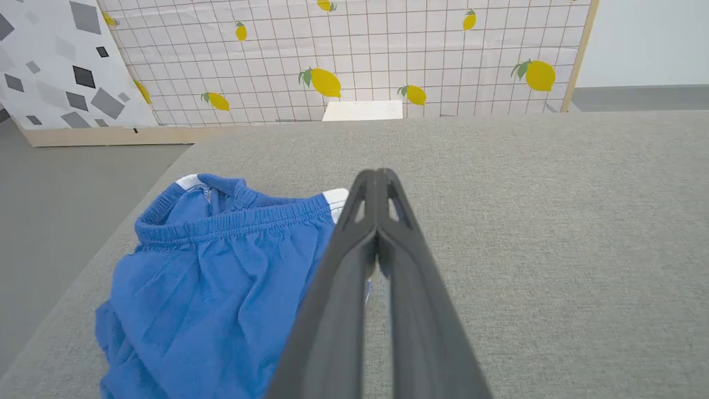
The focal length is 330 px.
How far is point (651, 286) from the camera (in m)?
0.217
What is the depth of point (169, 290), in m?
0.191
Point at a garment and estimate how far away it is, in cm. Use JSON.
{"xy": [212, 278], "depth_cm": 20.4}
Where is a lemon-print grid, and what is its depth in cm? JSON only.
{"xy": [393, 41], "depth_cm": 84.9}
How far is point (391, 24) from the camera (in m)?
0.825
